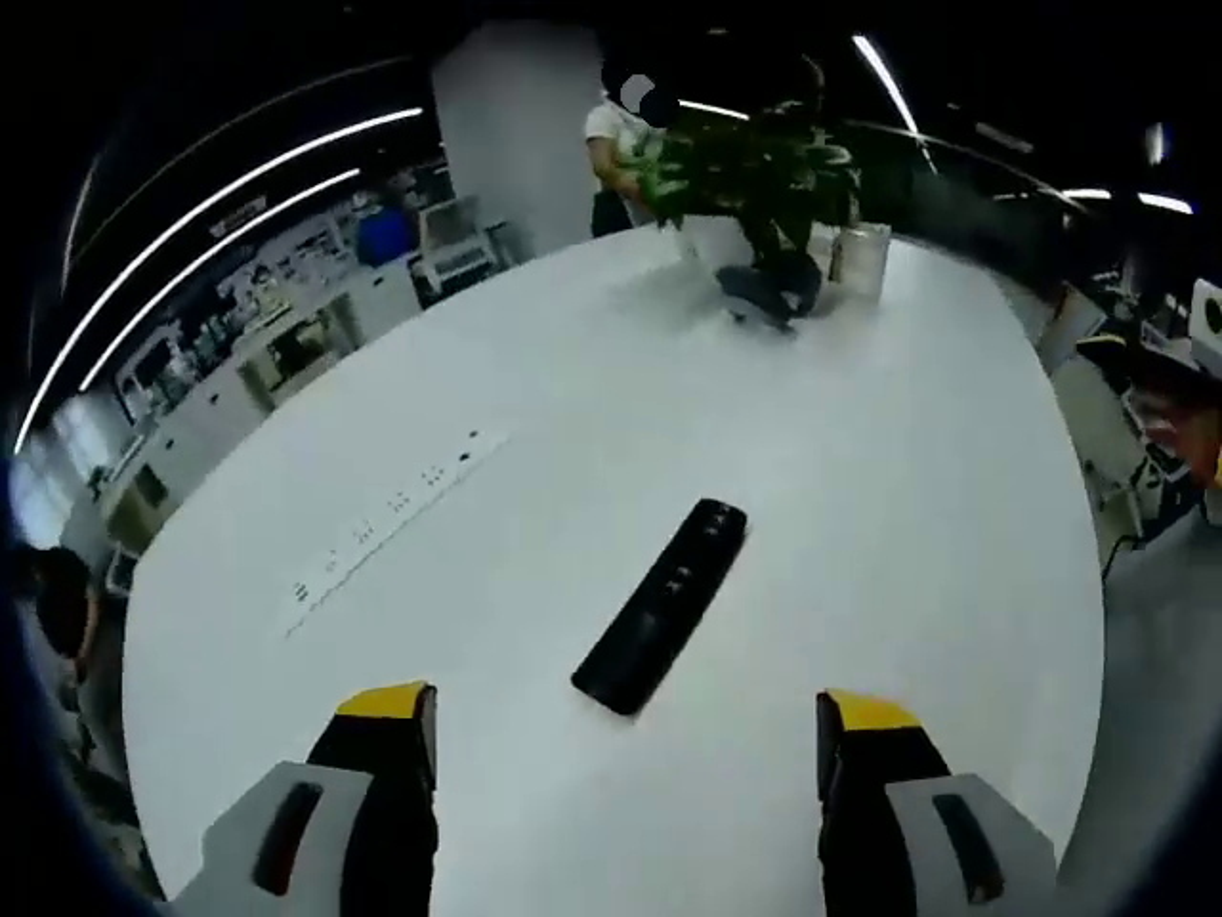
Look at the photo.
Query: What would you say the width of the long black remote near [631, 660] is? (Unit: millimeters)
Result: 40 millimeters
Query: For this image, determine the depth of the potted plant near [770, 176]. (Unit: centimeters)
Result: Somewhere near 39.1 centimeters.
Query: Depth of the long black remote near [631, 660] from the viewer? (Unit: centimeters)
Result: The long black remote near [631, 660] sits about 20.1 centimeters away.
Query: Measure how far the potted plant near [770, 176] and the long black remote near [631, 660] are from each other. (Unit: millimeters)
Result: My estimate is 572 millimeters.
